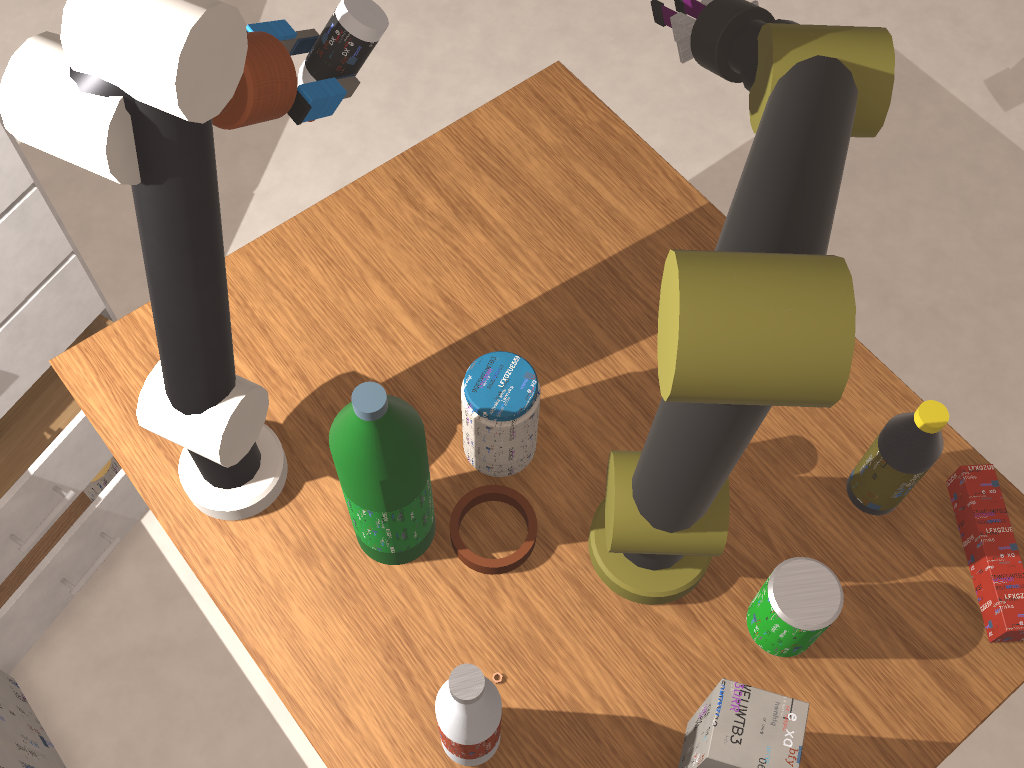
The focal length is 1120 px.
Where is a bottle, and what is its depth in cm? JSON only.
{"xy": [898, 459], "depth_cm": 112.8}
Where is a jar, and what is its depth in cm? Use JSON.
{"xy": [500, 413], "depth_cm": 112.4}
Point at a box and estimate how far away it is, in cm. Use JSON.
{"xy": [990, 550], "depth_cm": 117.9}
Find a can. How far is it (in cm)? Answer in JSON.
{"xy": [794, 606], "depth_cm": 108.1}
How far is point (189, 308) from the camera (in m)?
0.96
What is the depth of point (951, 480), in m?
1.25
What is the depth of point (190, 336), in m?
0.98
